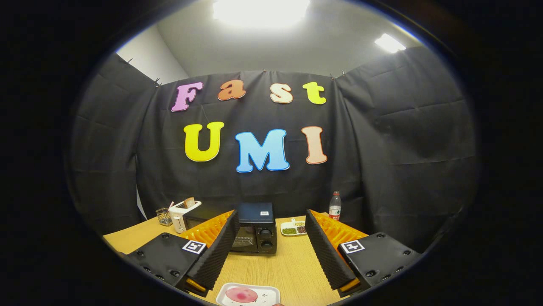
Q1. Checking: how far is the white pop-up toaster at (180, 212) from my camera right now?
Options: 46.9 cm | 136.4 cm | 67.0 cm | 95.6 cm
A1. 46.9 cm

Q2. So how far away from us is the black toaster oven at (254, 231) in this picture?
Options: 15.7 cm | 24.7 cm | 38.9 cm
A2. 38.9 cm

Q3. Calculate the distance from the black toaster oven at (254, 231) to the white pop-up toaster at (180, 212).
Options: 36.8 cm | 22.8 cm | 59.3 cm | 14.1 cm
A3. 36.8 cm

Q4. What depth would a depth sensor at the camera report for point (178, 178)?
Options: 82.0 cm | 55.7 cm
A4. 82.0 cm

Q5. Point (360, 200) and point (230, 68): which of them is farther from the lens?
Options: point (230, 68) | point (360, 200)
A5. point (230, 68)

